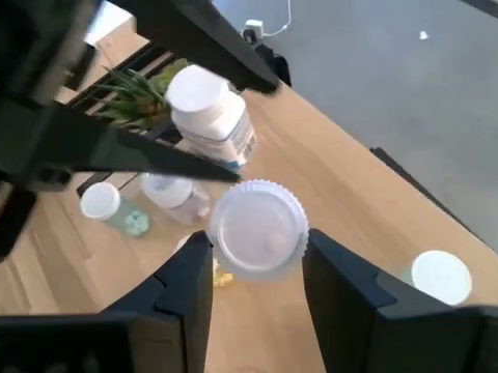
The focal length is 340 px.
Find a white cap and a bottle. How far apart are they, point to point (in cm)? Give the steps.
White cap: at (257, 228), depth ≈ 9.6 cm
Bottle: at (108, 207), depth ≈ 22.6 cm
Gap across the image ≈ 8.9 cm
Depth gap = 22.6 − 9.6 = 13.0 cm
Straight-line distance = √(gap across the image² + depth gap²) = √(8.9² + 13.0²) = 15.8 cm
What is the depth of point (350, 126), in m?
1.374
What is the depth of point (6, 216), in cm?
14.0
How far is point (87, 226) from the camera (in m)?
0.468
